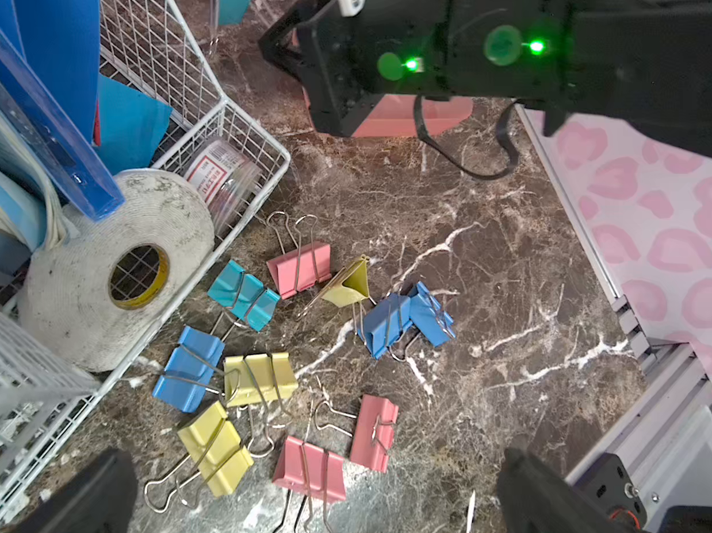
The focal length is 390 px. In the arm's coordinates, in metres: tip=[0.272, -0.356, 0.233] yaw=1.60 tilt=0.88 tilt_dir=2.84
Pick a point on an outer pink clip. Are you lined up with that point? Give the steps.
Outer pink clip: pixel (310, 470)
Going straight down, the gripper lands at: (211, 424)
Offset right in the picture ~ 0.076 m
Offset up in the picture ~ -0.031 m
Picture right, in the arm's axes = (cos(yaw), sin(yaw)) = (cos(1.60), sin(1.60)) = (-0.029, 1.000)
Picture up, in the arm's axes = (-sin(yaw), cos(yaw)) = (-1.000, -0.029)
Move = offset right * picture right + offset up * picture up = 0.076 * (-0.029, 1.000) + (-0.031) * (-1.000, -0.029) = (0.029, 0.077) m
Target = tip + move = (0.272, -0.356) + (0.029, 0.077) = (0.301, -0.279) m
Distance to move = sqrt(0.029**2 + 0.077**2) = 0.082 m
Lined up (within 0.02 m)? 0.082 >= 0.02, so no
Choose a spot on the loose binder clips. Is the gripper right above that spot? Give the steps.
Loose binder clips: pixel (261, 378)
Going straight down, the gripper lands at: (211, 424)
Offset right in the picture ~ 0.035 m
Offset up in the picture ~ 0.030 m
Picture right, in the arm's axes = (cos(yaw), sin(yaw)) = (cos(1.60), sin(1.60)) = (-0.029, 1.000)
Picture up, in the arm's axes = (-sin(yaw), cos(yaw)) = (-1.000, -0.029)
Move = offset right * picture right + offset up * picture up = 0.035 * (-0.029, 1.000) + 0.030 * (-1.000, -0.029) = (-0.031, 0.034) m
Target = tip + move = (0.272, -0.356) + (-0.031, 0.034) = (0.241, -0.322) m
Distance to move = sqrt((-0.031)**2 + 0.034**2) = 0.046 m
Lined up (within 0.02 m)? 0.046 >= 0.02, so no
